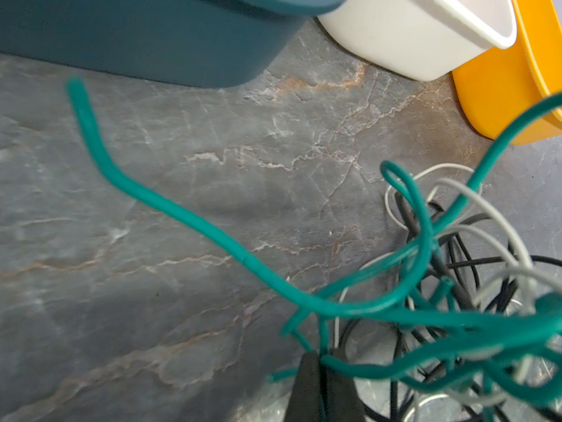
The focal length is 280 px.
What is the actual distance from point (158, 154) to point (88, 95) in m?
0.029

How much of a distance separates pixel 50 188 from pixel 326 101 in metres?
0.134

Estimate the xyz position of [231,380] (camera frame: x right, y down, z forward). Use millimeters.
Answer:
(-18, 61, 113)

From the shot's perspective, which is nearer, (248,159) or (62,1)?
(62,1)

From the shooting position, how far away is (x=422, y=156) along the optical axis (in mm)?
207

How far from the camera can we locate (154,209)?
4.48 inches

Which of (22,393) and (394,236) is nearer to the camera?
(22,393)

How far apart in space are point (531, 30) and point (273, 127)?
1.259 ft

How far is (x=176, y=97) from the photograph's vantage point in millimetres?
127

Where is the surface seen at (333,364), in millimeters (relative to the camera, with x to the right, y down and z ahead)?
(16, 42, 83)

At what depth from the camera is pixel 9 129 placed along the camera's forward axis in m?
0.100

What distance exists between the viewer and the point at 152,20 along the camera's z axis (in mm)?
82

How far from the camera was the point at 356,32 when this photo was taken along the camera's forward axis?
0.166 metres

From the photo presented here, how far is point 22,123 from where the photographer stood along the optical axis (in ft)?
0.335

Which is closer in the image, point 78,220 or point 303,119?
point 78,220

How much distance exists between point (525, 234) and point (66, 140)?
372 mm

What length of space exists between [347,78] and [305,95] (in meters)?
0.042

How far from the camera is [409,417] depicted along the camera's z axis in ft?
0.488

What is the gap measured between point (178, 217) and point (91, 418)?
0.062m

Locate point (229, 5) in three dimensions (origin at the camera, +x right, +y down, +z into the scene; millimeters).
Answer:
(-13, -52, 79)

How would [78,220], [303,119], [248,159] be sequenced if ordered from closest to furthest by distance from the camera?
[78,220], [248,159], [303,119]

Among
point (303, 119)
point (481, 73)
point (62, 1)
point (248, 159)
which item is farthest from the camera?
point (481, 73)

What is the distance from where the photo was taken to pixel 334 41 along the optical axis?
0.185 metres
